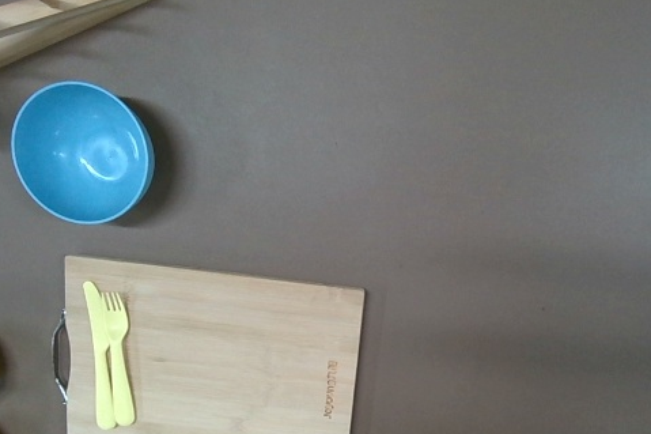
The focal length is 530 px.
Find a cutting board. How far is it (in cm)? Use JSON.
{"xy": [242, 362], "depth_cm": 59.3}
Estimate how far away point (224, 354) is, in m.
0.591
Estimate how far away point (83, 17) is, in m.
0.513
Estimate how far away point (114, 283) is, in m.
0.576
